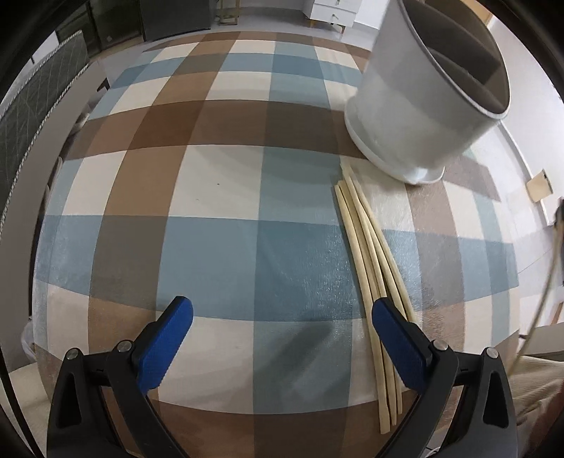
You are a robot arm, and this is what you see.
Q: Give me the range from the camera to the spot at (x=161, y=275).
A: The depth is 122 mm.
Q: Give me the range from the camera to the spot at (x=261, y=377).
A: The depth is 111 mm.
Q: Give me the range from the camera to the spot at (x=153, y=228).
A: The depth is 130 mm.
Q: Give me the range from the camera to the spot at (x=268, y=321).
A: The depth is 122 mm.
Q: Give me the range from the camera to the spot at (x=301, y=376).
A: The depth is 114 mm.
